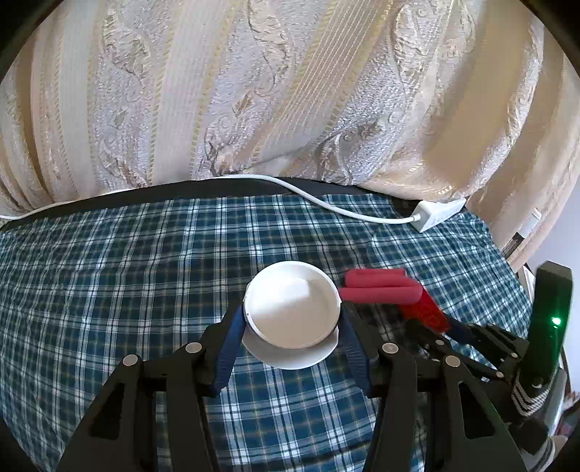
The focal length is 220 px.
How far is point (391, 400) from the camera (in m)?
0.047
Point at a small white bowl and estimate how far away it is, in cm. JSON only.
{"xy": [290, 302], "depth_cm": 11.6}
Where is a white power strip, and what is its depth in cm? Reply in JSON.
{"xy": [431, 214], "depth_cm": 28.3}
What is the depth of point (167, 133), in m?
0.233
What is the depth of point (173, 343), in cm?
15.9
